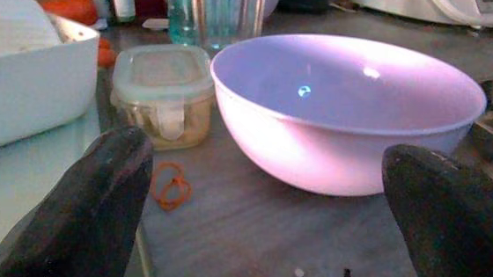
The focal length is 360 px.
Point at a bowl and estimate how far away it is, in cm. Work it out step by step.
Position in the image: (305, 130)
Edges: (219, 108), (471, 124)
Size in pixels = √((471 − 219)² + (124 − 108)²) = 253 px
Real size ≈ 11.7 cm
Depth = focal length × real size ÷ size in pixels = 360 × 11.7 ÷ 253 = 16.6 cm
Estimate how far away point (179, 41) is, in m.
0.415
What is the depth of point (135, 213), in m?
0.085
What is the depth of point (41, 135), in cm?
24.0
